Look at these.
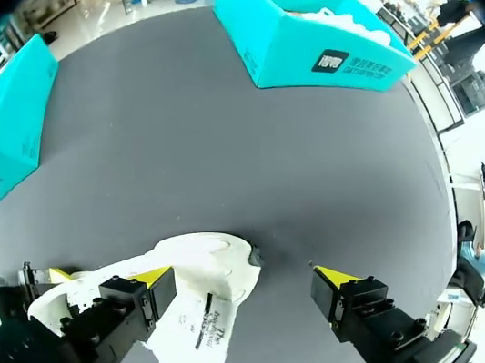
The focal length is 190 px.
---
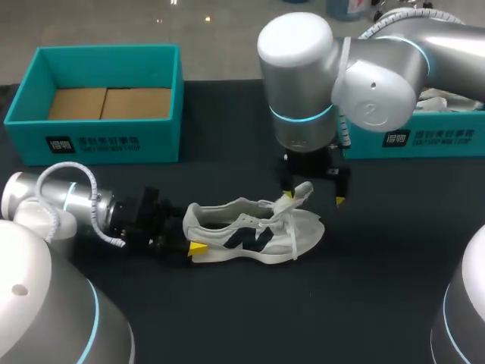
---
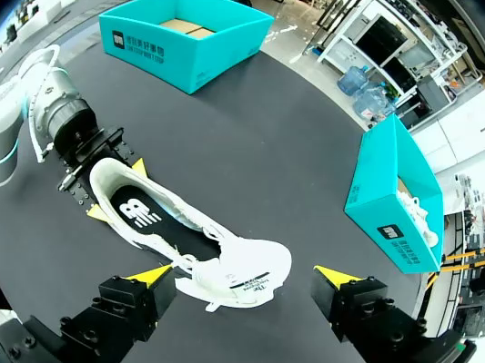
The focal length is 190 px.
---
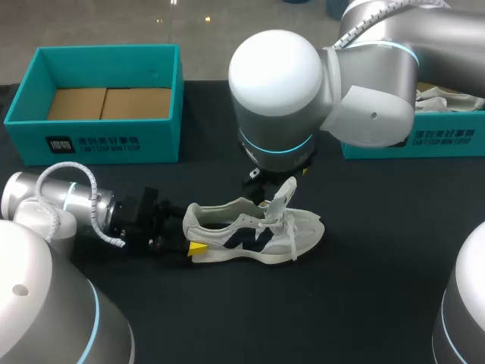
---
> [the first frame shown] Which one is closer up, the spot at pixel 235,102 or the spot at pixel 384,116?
the spot at pixel 235,102
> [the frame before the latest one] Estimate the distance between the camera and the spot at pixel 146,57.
0.322 m
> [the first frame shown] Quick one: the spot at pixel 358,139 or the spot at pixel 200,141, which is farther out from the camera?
the spot at pixel 358,139
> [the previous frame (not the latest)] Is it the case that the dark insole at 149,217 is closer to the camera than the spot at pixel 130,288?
no
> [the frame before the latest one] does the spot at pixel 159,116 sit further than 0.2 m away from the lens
yes
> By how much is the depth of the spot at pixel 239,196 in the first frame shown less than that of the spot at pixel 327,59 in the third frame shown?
1.838 m
